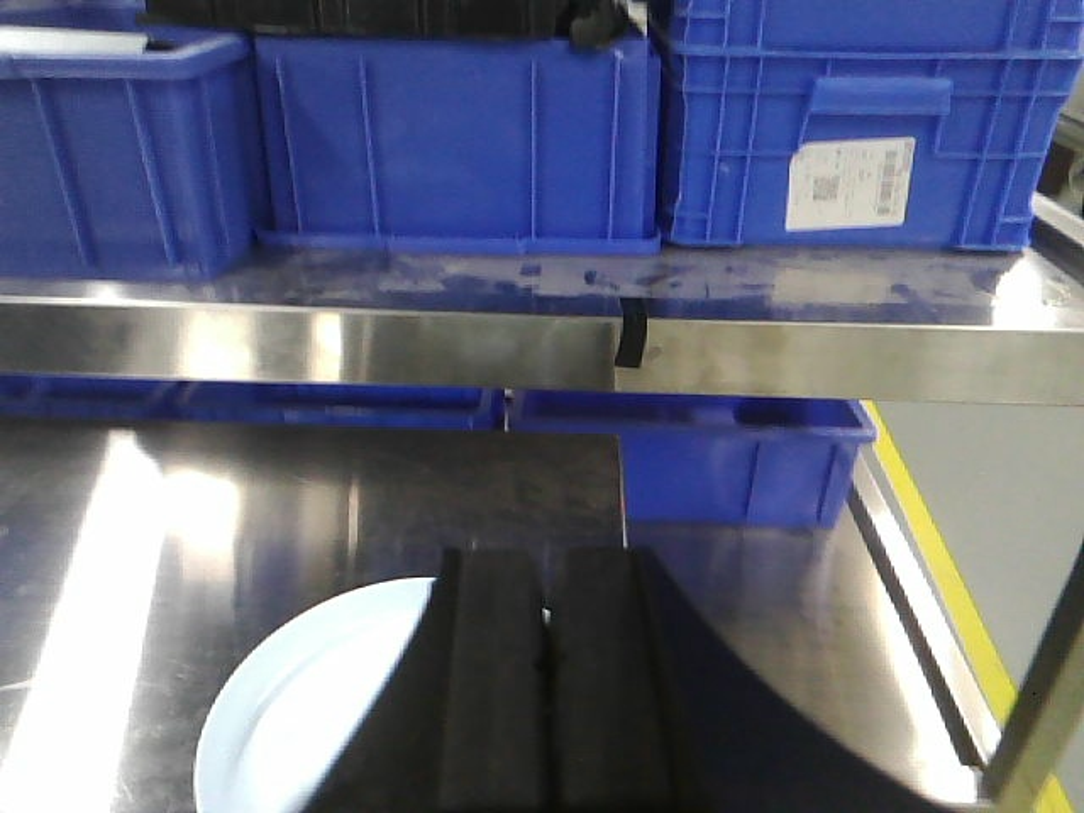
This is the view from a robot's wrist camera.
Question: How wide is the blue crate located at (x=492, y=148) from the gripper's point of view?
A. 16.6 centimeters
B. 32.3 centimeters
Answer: A. 16.6 centimeters

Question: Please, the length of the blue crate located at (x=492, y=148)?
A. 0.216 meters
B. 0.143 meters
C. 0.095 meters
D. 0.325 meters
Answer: D. 0.325 meters

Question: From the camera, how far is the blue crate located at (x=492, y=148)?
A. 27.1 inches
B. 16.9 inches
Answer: A. 27.1 inches

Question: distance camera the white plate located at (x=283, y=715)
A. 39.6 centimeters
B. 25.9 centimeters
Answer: A. 39.6 centimeters

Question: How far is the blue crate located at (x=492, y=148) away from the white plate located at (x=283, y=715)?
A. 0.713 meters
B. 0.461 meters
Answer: B. 0.461 meters

